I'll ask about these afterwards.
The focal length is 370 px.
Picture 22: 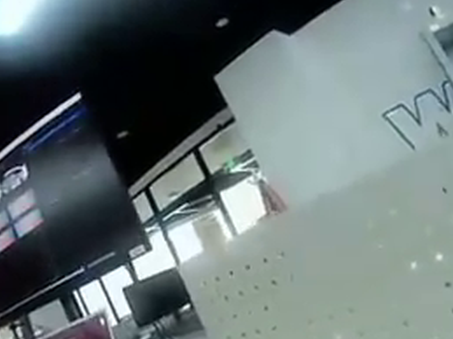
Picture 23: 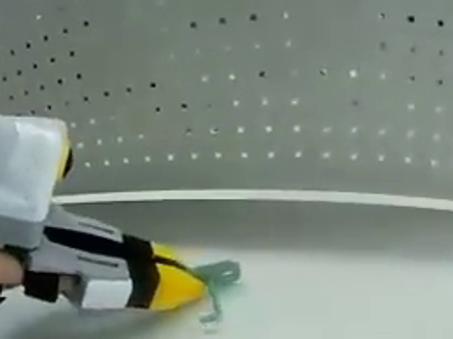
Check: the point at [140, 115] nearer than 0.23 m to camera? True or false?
false
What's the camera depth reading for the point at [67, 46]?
about 0.34 m
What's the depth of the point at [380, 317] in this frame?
about 0.22 m
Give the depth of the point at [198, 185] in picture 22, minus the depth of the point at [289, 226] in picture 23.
4.19 m
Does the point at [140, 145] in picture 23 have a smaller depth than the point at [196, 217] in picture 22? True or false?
true
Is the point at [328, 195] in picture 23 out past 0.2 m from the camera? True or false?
true
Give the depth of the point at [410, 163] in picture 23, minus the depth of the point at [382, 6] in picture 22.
-2.24 m
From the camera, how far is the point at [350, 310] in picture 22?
about 0.34 m
